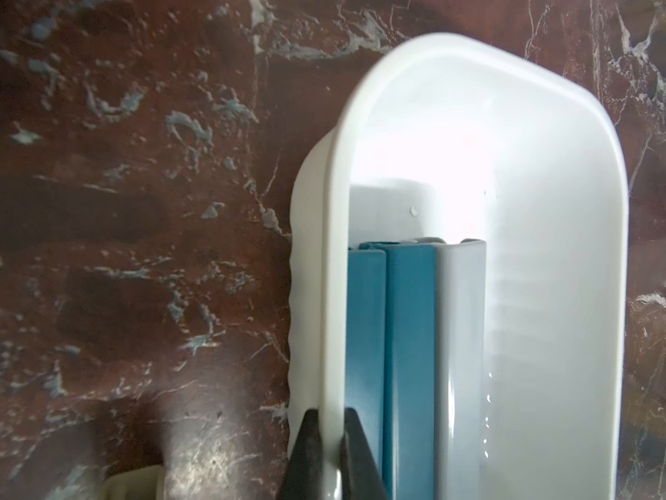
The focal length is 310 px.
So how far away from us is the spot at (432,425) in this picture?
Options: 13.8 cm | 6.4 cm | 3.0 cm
13.8 cm
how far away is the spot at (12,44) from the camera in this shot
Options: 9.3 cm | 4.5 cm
9.3 cm
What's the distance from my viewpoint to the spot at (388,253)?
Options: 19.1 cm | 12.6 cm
12.6 cm
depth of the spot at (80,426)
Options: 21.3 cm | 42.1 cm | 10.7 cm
10.7 cm
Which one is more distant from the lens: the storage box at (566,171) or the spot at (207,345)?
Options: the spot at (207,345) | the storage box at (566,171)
the storage box at (566,171)
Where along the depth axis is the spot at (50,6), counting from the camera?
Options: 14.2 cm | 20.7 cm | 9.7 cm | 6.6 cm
9.7 cm
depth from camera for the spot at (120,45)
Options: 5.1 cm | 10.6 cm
10.6 cm
